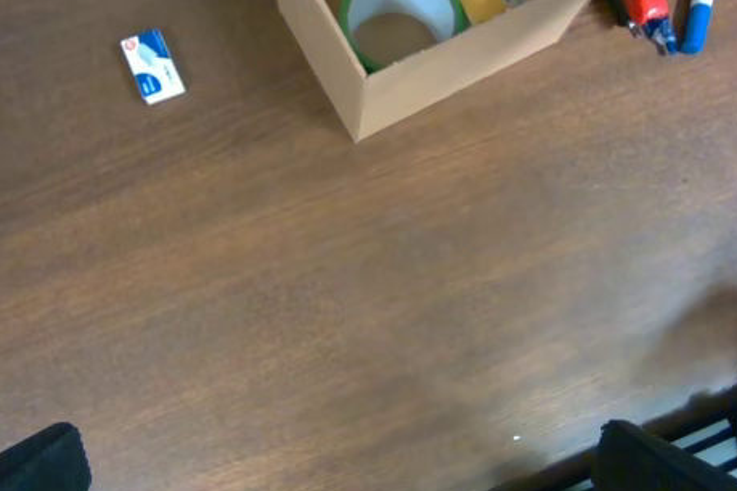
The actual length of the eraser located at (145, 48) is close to 0.054m.
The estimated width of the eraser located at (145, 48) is 0.030m.
